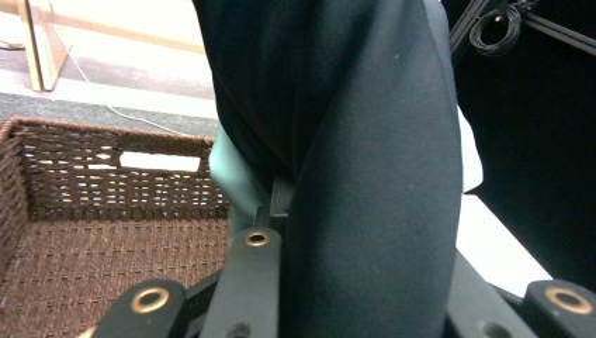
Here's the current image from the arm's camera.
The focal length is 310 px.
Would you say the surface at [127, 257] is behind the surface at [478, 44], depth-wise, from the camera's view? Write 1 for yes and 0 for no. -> 0
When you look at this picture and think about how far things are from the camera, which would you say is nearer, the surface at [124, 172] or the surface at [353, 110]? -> The surface at [353, 110]
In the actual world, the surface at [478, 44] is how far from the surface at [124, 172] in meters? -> 1.366 metres
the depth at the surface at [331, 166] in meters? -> 0.062 metres
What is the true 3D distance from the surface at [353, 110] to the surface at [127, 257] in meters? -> 0.338 metres
